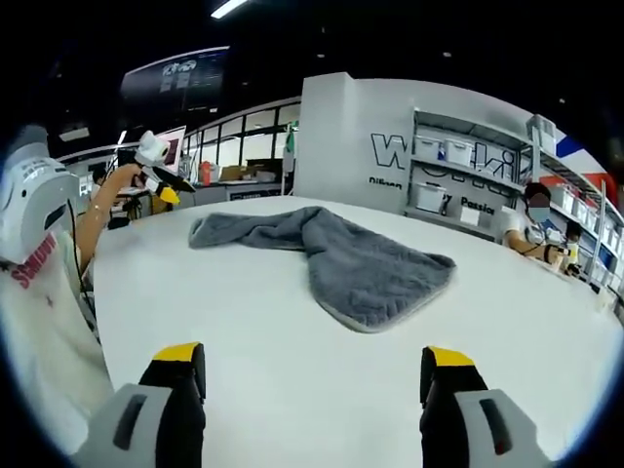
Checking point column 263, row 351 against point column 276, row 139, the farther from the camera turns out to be point column 276, row 139.
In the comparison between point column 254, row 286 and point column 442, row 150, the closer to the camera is point column 254, row 286.
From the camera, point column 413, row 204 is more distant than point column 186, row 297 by 179 centimeters.
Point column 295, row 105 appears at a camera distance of 319 centimeters.
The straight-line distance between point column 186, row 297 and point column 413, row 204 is 227 centimeters.
